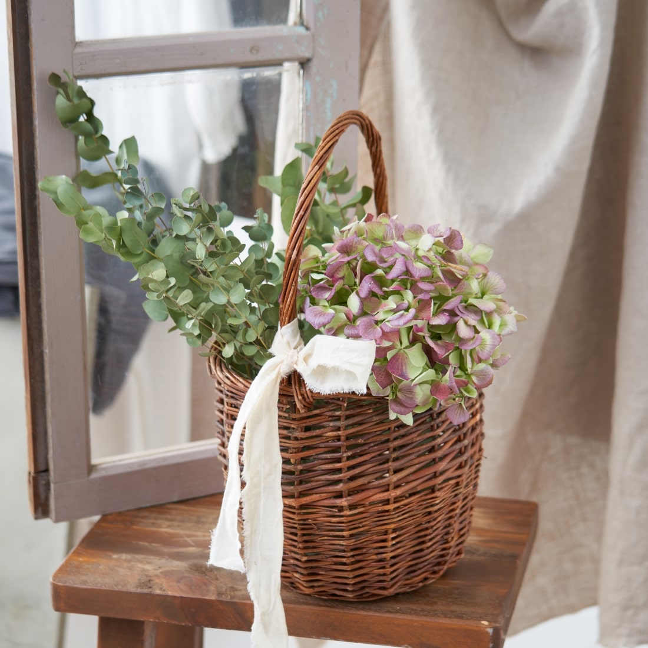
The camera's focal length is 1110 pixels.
the basket handle depth value - 82.3cm
the wicker basket vs the glass pane at pixel (173, 159) closest - the wicker basket
the point at (527, 287) distance from viewpoint - 122.1cm
lens-to-dried eucalyptus foliage at pixel (192, 239) distance - 88.1cm
nearer item, the point at (363, 429) vs the point at (644, 513) - the point at (363, 429)
measured depth of the point at (343, 413) - 82.7cm
